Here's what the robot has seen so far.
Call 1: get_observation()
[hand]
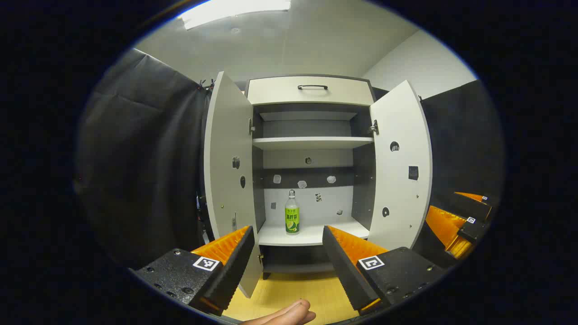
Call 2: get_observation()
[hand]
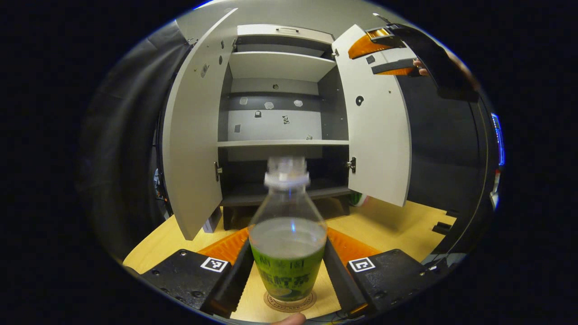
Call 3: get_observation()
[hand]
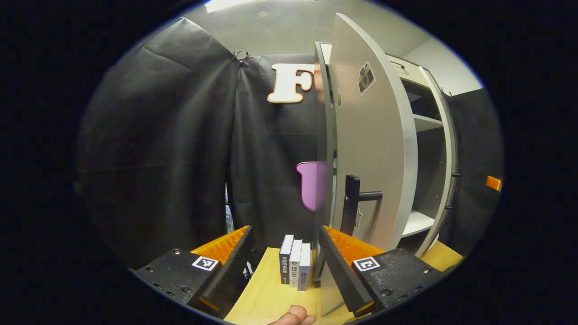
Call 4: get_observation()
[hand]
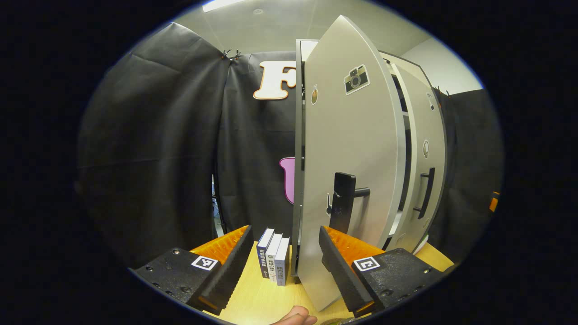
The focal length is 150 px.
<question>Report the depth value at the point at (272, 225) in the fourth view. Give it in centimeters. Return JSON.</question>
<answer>{"result_cm": 75.4}</answer>
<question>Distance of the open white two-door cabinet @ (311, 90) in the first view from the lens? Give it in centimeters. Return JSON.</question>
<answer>{"result_cm": 47.4}</answer>
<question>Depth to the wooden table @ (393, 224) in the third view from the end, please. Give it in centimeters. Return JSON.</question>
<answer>{"result_cm": 39.1}</answer>
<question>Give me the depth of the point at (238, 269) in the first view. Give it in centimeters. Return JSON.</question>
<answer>{"result_cm": 8.1}</answer>
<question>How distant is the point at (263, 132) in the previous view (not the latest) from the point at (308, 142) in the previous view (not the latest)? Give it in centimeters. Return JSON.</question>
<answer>{"result_cm": 22.4}</answer>
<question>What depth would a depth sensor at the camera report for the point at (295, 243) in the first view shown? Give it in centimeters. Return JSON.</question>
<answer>{"result_cm": 49.3}</answer>
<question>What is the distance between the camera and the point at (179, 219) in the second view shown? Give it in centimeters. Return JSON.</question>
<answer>{"result_cm": 16.6}</answer>
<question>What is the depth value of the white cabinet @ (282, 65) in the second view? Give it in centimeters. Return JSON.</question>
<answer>{"result_cm": 52.8}</answer>
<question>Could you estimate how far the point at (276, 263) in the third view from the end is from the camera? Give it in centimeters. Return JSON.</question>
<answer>{"result_cm": 8.8}</answer>
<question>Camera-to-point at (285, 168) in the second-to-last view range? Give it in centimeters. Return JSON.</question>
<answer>{"result_cm": 69.9}</answer>
